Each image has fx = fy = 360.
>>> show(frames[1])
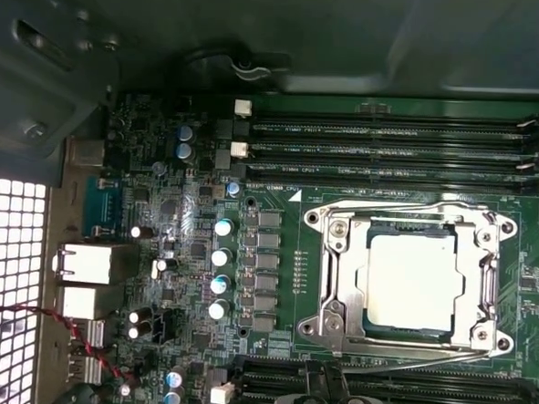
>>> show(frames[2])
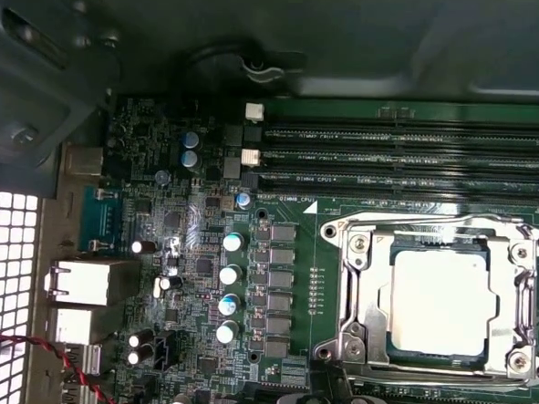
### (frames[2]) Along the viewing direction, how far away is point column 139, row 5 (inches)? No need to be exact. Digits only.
5

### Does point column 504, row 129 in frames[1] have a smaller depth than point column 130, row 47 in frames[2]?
no

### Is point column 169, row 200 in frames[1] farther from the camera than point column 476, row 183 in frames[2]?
yes

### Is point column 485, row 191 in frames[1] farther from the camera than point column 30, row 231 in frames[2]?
yes

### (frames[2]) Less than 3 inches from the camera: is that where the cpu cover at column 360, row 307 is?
no

